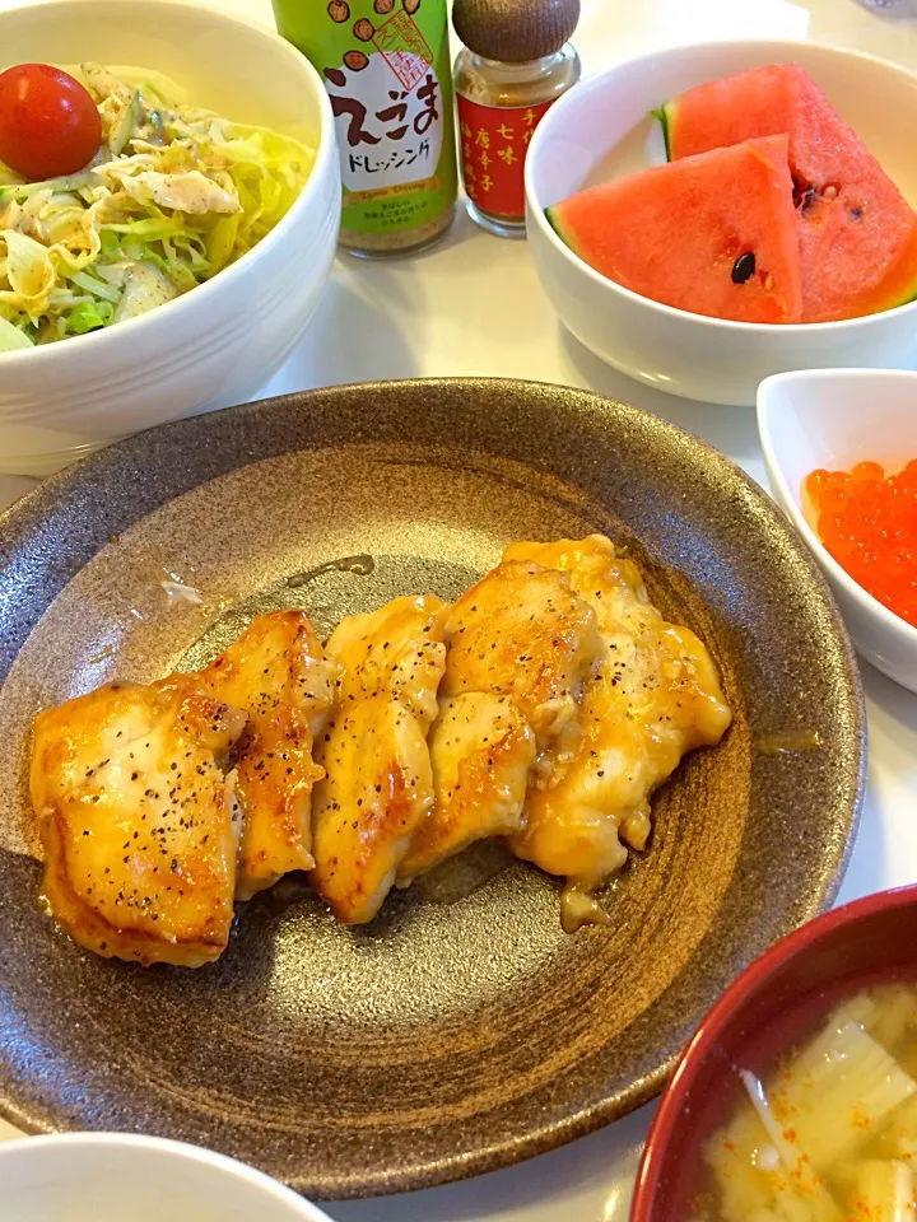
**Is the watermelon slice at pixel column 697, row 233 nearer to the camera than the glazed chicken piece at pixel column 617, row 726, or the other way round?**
The glazed chicken piece

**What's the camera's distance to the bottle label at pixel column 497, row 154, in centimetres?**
48.5 cm

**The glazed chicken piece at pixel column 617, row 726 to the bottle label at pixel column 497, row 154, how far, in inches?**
8.5 in

